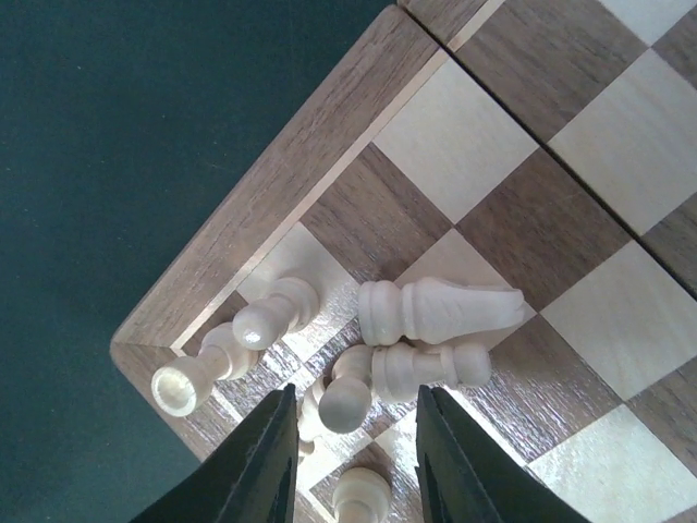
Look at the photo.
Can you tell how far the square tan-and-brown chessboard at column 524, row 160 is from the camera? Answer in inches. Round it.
~4 inches

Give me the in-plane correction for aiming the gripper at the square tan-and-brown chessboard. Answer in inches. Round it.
2 inches right / 2 inches up

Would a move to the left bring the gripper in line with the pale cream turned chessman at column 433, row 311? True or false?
false

